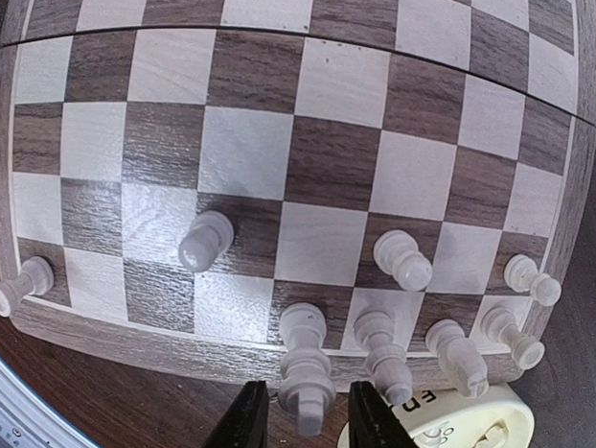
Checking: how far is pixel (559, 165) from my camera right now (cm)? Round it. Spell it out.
Eleven centimetres.

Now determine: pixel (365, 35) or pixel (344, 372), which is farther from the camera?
Pixel (344, 372).

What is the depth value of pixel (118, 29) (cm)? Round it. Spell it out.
Nine centimetres.

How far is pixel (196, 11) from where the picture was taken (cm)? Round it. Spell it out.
Nine centimetres.

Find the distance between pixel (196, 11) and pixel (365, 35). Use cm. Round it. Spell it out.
Six centimetres.

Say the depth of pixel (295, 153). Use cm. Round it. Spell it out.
Eleven centimetres.

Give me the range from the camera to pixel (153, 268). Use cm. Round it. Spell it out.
Twelve centimetres.

